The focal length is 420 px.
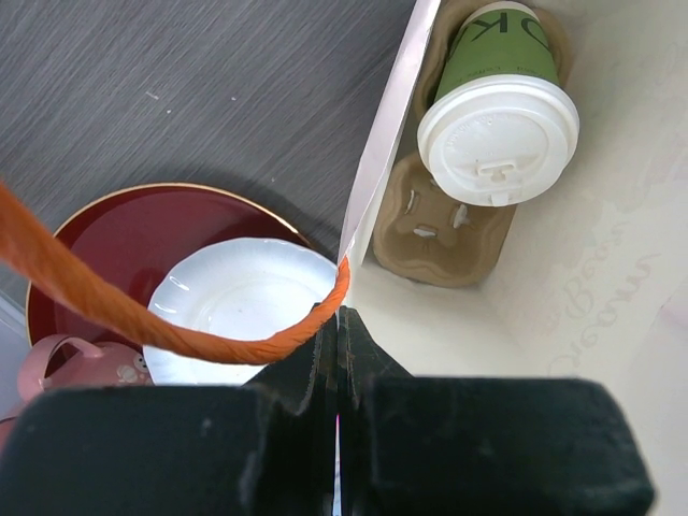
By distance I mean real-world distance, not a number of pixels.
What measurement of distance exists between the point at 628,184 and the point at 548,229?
64 millimetres

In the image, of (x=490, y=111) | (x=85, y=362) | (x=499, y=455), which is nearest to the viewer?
(x=499, y=455)

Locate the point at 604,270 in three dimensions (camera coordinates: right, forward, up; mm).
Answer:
(133, 215, -5)

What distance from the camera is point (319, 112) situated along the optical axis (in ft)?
1.15

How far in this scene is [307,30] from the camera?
331 mm

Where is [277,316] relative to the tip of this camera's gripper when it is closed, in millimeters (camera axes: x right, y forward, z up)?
(-58, 236, -33)

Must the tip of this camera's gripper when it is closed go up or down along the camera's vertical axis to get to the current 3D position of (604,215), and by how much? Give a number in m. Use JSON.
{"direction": "up", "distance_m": 0.042}

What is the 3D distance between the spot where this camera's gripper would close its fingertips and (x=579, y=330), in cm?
14.7

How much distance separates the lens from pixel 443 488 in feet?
0.10

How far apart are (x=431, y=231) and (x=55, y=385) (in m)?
0.32

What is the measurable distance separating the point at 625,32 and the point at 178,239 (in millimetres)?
359

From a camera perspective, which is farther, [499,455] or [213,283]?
[213,283]

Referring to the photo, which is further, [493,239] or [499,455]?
[493,239]

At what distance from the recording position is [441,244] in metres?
0.35

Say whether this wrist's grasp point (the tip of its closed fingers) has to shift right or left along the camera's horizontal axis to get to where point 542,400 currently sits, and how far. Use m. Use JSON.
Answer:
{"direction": "right", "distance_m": 0.019}

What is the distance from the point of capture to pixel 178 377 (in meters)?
0.38

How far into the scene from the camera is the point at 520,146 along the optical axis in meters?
0.22

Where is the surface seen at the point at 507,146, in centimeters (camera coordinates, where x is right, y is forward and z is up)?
(8.7, 22.4, 6.0)

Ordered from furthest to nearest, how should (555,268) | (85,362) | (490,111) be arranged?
(85,362) → (555,268) → (490,111)

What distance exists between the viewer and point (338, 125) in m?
0.35

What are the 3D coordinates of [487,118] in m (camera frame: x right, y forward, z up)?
(0.072, 0.213, 0.072)

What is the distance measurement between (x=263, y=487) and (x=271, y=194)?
0.35 metres

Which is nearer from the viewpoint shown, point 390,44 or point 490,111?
point 490,111

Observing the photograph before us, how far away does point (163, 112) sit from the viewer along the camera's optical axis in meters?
0.35

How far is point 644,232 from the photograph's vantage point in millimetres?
196

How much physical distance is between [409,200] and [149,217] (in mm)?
227

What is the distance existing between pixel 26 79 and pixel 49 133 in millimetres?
44
